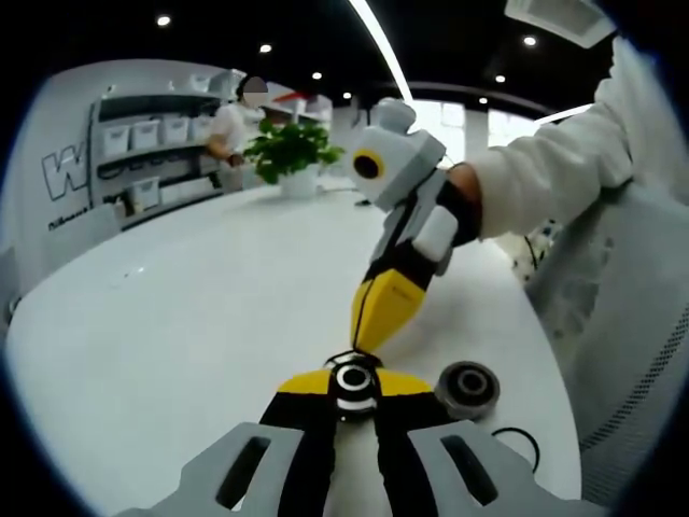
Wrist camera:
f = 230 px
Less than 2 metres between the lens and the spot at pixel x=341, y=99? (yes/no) no
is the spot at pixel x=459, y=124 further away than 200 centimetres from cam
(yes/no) yes
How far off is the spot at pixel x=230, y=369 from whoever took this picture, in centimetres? Somewhere near 13.8 centimetres.
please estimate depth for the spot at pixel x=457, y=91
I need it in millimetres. Estimated at 3336 millimetres.
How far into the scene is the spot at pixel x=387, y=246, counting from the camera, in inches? Estimated at 6.8 inches.
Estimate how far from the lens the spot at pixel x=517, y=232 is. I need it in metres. It's about 0.187 metres away.
